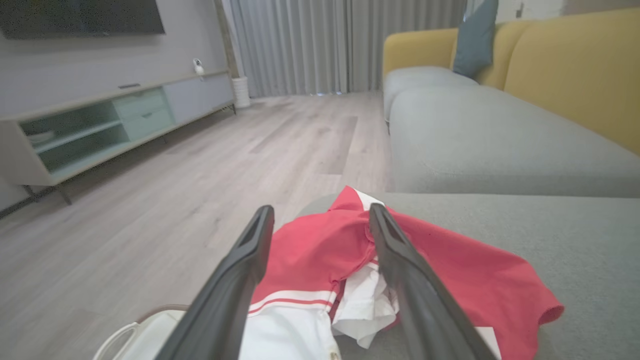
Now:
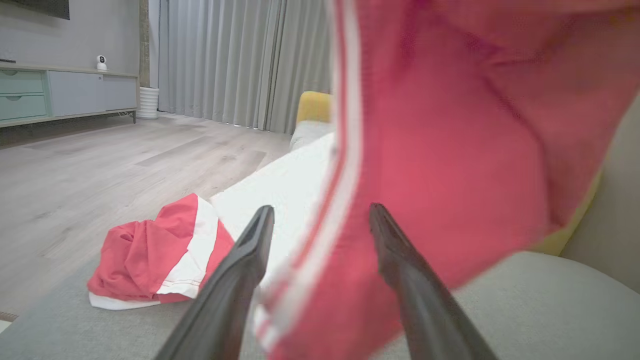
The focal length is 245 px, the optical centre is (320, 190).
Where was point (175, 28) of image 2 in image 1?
[247, 11]
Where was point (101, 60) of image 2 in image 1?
[197, 63]
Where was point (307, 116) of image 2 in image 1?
[395, 64]
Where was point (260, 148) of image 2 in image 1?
[350, 113]
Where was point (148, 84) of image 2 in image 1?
[237, 74]
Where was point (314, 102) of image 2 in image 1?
[403, 45]
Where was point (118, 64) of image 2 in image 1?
[210, 62]
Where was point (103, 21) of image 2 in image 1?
[189, 26]
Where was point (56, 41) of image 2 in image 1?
[161, 57]
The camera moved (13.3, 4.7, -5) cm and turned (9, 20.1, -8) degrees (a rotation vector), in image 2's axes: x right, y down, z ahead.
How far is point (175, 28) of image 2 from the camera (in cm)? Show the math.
Match in image 1: (247, 11)
Lens distortion: small
Corrected for the turn = (247, 11) rotated by (-9, -20.1, 8) degrees = (179, 28)
Parallax in x = 179 - 175 = 4 px, too small to triangulate
Depth ≈ 319.6 cm
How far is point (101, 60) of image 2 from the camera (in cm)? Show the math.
Match in image 1: (197, 63)
Lens distortion: too large to triangulate
Depth ≈ 228.5 cm
